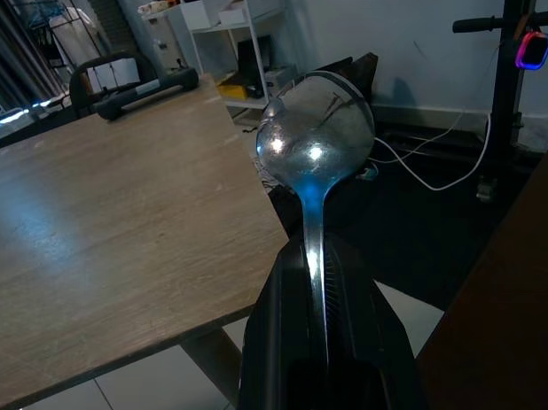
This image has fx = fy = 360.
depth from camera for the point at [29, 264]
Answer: around 360 mm
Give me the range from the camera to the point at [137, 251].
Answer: around 324 mm
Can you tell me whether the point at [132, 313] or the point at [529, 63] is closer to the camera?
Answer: the point at [132, 313]
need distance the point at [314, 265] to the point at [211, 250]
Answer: around 214 mm
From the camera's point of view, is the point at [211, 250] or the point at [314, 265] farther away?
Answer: the point at [211, 250]
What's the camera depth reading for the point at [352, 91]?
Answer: around 130 mm
